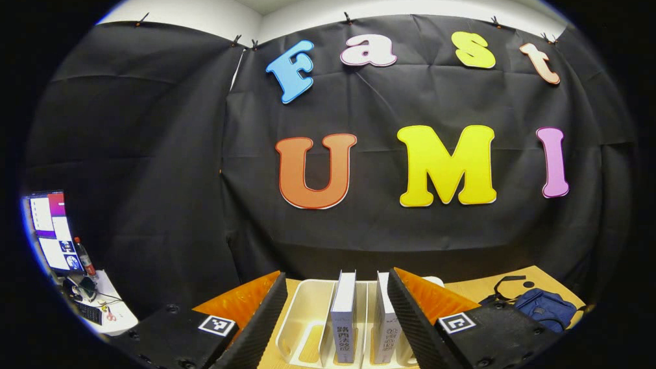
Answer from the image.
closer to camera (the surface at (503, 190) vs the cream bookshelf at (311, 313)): The cream bookshelf at (311, 313).
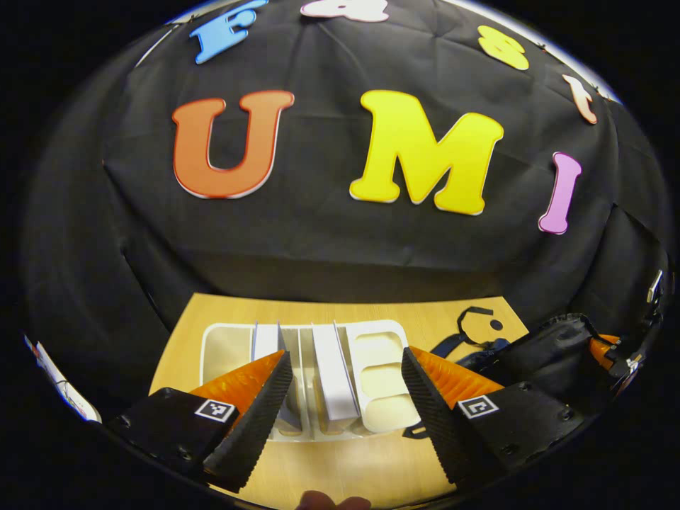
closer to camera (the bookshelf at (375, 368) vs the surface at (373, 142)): The bookshelf at (375, 368).
